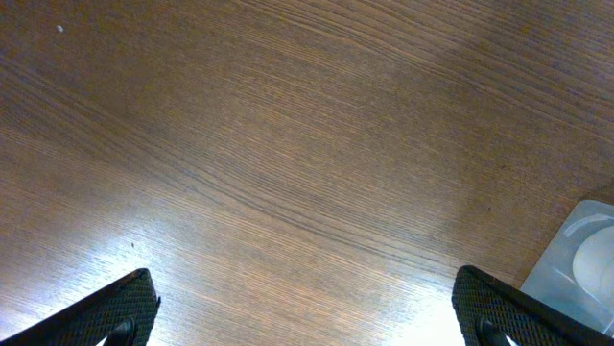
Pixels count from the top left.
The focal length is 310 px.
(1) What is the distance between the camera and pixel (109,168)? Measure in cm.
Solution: Pixel (109,168) sits about 28.8 cm away.
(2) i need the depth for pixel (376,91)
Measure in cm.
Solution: 25.3 cm from the camera.
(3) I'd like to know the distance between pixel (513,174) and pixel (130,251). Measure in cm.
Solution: They're about 35.9 cm apart.
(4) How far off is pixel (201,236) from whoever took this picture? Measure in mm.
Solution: Around 296 mm.
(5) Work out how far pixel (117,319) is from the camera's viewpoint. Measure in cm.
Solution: About 7.7 cm from the camera.
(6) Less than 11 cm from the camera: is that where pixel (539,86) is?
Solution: no
